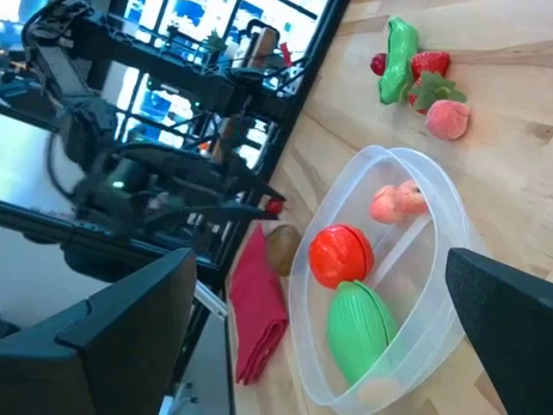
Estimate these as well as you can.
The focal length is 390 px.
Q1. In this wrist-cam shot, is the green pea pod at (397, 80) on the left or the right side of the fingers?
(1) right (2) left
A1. 1

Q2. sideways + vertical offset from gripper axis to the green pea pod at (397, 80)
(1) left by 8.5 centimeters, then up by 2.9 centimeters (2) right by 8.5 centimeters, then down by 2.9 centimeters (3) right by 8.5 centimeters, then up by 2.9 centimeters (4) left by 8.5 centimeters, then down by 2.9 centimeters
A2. 3

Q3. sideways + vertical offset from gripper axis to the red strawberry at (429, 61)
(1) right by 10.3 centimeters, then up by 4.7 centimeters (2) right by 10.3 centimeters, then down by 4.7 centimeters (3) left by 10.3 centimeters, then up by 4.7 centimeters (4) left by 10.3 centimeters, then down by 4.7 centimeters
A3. 1

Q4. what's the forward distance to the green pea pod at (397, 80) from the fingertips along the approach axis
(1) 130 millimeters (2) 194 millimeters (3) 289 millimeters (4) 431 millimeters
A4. 3

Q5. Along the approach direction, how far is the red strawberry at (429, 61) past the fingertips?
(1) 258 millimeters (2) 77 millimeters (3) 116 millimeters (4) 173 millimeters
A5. 1

